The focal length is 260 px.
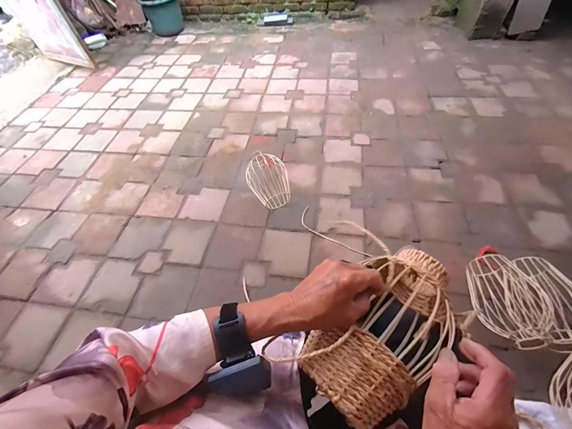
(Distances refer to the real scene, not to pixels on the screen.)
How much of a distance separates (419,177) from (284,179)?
2.117 ft

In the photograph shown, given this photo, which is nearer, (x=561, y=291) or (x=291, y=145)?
(x=561, y=291)

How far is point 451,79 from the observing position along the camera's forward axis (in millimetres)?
1701

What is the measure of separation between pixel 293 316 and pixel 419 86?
187.8cm

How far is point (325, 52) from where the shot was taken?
81.27 inches

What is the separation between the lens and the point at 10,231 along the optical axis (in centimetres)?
120.1

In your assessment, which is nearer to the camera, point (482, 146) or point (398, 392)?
point (398, 392)

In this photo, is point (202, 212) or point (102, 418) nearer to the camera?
point (102, 418)

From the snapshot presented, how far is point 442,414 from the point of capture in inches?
10.26

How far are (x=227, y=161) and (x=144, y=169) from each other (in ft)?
1.50

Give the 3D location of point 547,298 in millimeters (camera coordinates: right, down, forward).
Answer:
(763, 247, 763)

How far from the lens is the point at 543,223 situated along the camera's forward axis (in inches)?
40.29

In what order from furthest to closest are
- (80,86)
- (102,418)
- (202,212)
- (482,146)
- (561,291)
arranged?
(80,86), (482,146), (202,212), (561,291), (102,418)

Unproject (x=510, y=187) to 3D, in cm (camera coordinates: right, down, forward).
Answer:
(99.8, -12.0, 116.0)

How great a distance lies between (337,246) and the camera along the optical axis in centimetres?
101.8

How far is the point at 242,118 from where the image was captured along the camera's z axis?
1617 mm

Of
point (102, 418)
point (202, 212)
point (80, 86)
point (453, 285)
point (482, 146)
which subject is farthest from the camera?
point (80, 86)

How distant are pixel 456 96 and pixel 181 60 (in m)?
2.10

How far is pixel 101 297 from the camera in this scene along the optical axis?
95.2 cm

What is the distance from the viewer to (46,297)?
98.0 centimetres

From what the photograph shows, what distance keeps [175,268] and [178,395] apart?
76.9cm

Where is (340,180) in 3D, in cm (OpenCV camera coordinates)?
(25.7, -16.3, 124.0)

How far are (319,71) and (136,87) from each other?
137.3 cm
